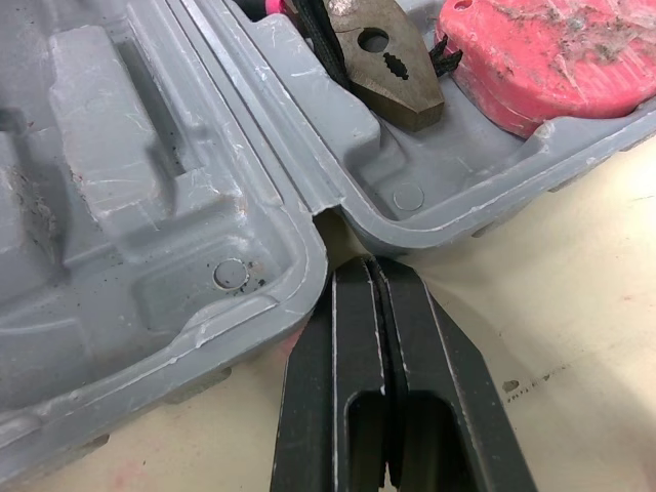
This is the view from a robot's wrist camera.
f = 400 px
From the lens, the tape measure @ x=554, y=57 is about 0.095 m away.
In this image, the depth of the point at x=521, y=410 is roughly 0.088 m.
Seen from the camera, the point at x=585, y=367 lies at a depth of 0.093 m.
